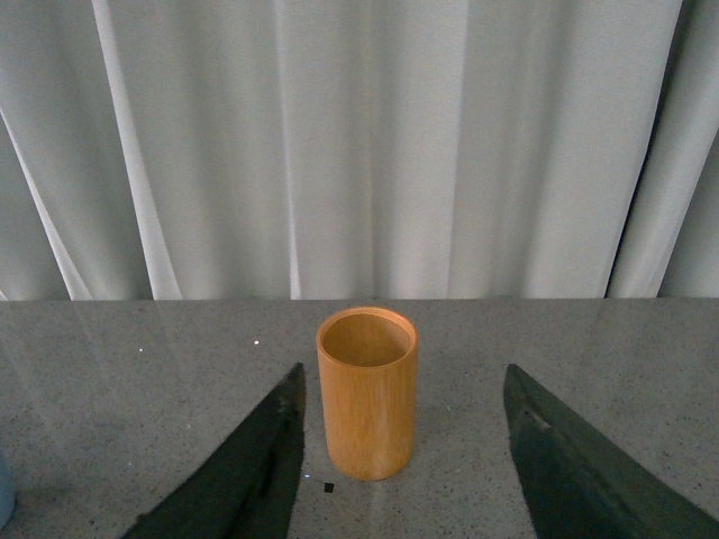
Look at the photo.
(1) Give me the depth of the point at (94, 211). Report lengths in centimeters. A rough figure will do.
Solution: 59
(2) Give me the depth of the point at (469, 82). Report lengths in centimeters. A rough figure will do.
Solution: 49
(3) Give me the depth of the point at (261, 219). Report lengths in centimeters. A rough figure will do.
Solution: 63
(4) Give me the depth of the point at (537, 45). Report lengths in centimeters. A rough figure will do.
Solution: 50
